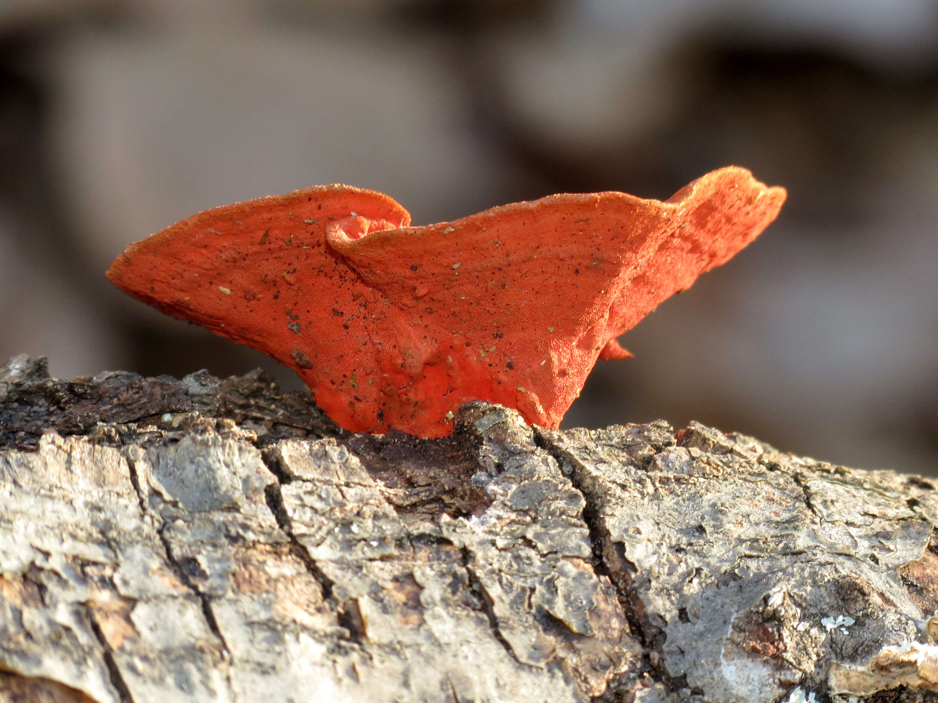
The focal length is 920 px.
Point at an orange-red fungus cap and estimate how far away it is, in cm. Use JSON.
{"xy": [440, 289], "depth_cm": 7.0}
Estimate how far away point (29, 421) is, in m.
0.076
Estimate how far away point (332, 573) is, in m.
0.061
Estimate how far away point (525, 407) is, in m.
0.076
